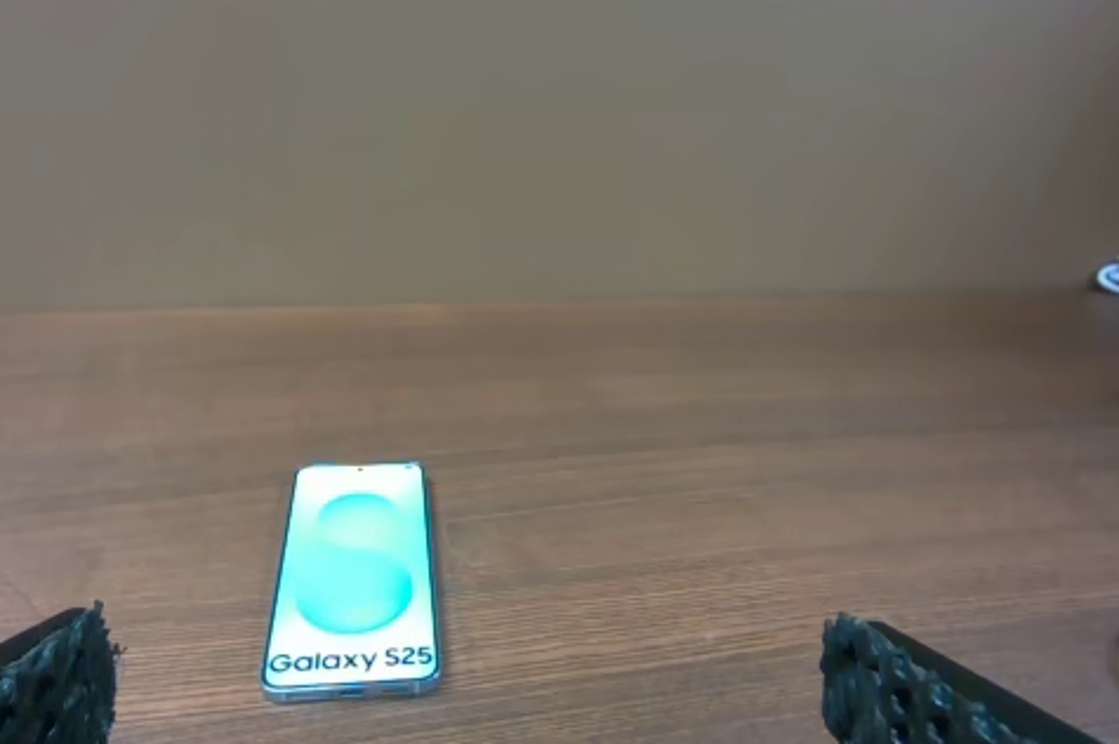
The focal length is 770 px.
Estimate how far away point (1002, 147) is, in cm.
68.3
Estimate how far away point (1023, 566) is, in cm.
38.6
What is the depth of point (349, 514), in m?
0.378
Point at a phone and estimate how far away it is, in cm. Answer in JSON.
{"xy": [354, 629], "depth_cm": 31.3}
